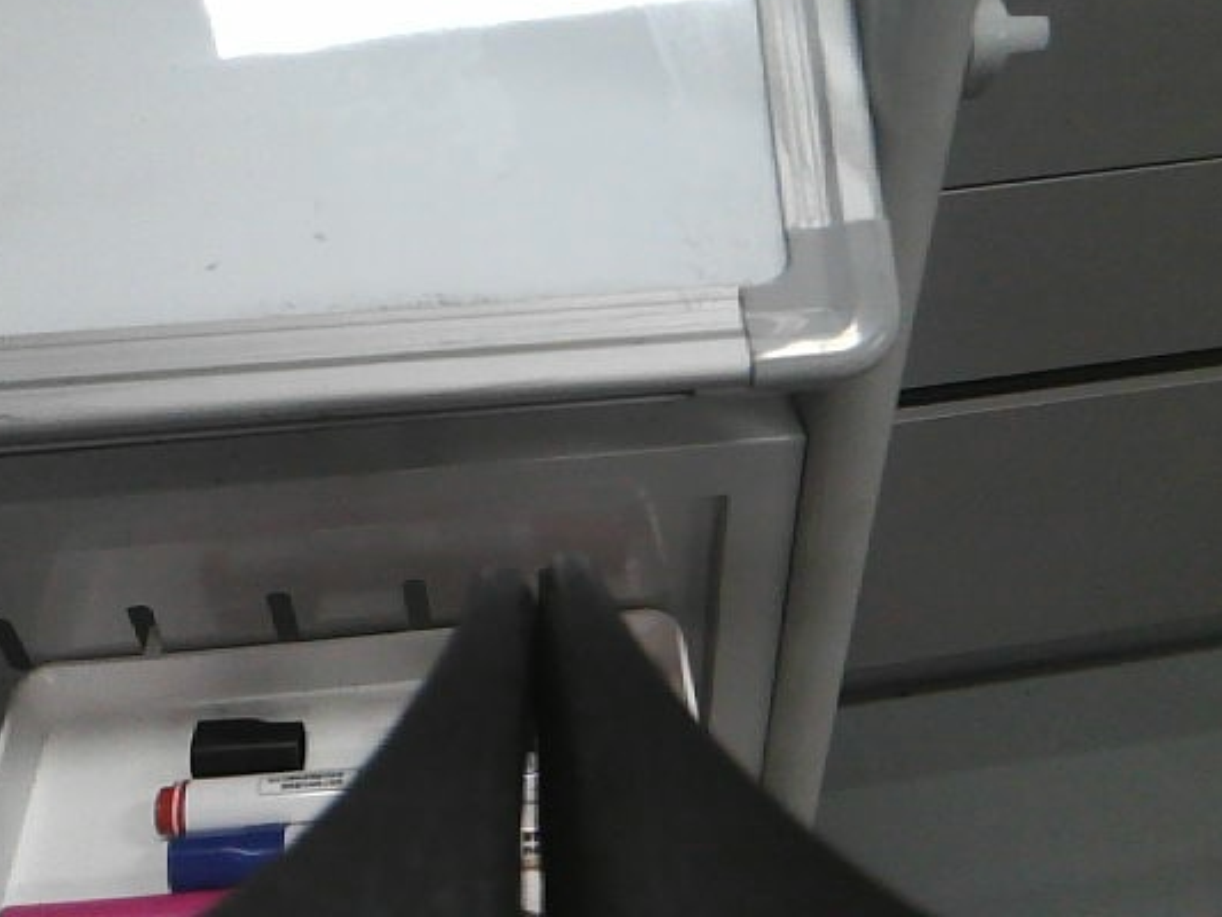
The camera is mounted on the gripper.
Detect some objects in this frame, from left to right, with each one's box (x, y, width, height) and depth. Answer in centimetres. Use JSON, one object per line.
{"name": "whiteboard marker", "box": [154, 768, 201, 69], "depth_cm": 31.3}
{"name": "whiteboard marker", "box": [165, 825, 142, 69], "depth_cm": 30.0}
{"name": "whiteboard marker", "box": [188, 718, 119, 61], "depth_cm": 32.7}

